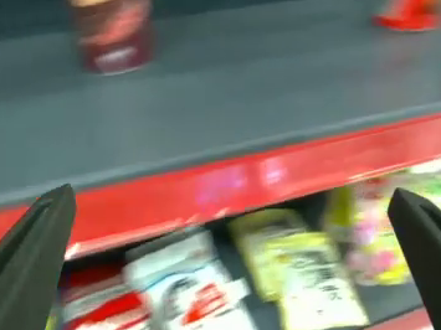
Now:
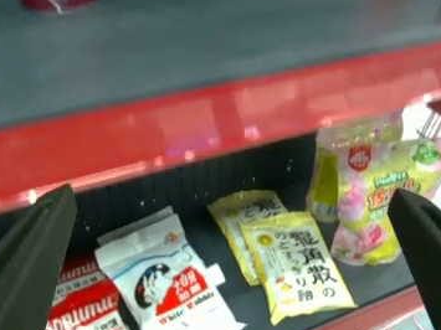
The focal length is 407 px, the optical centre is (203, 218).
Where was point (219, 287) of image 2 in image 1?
[239, 301]
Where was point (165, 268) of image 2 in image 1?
[189, 283]
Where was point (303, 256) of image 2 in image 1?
[317, 275]
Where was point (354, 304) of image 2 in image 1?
[364, 322]
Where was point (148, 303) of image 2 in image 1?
[173, 314]
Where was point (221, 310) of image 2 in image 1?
[241, 323]
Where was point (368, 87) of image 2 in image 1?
[378, 152]
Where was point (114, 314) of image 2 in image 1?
[143, 324]
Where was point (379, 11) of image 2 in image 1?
[392, 78]
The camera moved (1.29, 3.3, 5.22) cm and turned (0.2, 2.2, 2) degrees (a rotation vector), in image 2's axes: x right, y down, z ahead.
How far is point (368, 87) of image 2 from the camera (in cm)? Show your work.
Same point in image 1: (378, 152)
Lens distortion: small
Corrected for the turn = (378, 152) rotated by (-0.2, -2.2, -2) degrees = (357, 149)
Parallax in y = 149 - 87 = 62 px
Pixels from centre = 149 - 218 = -69 px
Depth = (focal length × move down - pixels from centre × move ahead) / parallax = (407 × 3.3 - (-69) × 5.22) / 62 = (1343.1 - (-360.18)) / 62 = 1703.28 / 62 = 27.5 cm
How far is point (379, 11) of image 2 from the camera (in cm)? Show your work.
Same point in image 1: (392, 78)
Lens distortion: small
Corrected for the turn = (392, 78) rotated by (-0.2, -2.2, -2) degrees = (368, 76)
Parallax in y = 76 - 11 = 65 px
Pixels from centre = 76 - 218 = -142 px
Depth = (focal length × move down - pixels from centre × move ahead) / parallax = (407 × 3.3 - (-142) × 5.22) / 65 = (1343.1 - (-741.24)) / 65 = 2084.34 / 65 = 32.1 cm
